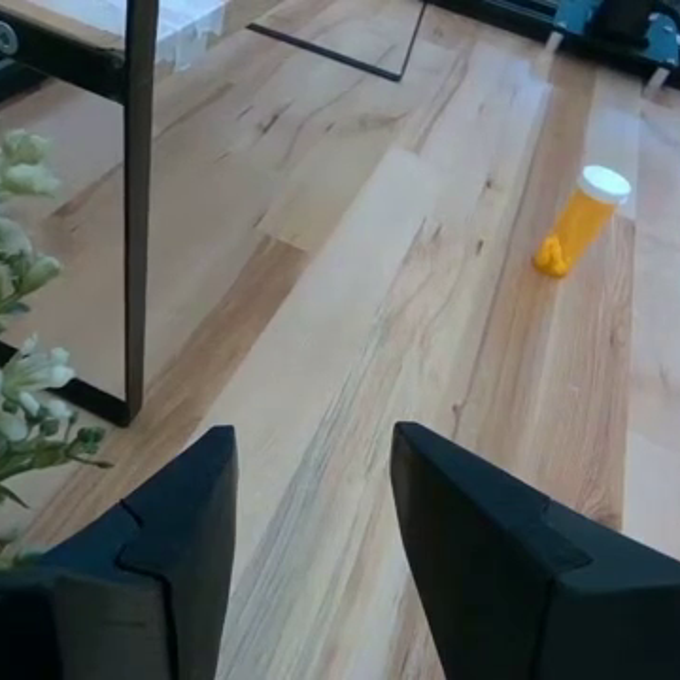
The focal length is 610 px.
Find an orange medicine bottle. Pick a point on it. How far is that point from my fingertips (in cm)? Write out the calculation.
Where the fingertips would meet: at (314, 453), depth ≈ 11.0 cm
Orange medicine bottle: at (601, 191), depth ≈ 32.0 cm
Forward = object depth - fingertip depth = 32.0 - 11.0 = 21.0 cm
Right of the fingertips ≈ 17.1 cm
Down from the fingertips ≈ -10.0 cm
Distance = √(forward² + right² + down²) = √(21.0² + 17.1² + (-10.0)²) = 28.9 cm
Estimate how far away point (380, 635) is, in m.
0.208
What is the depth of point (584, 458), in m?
0.276
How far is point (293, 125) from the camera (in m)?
0.430
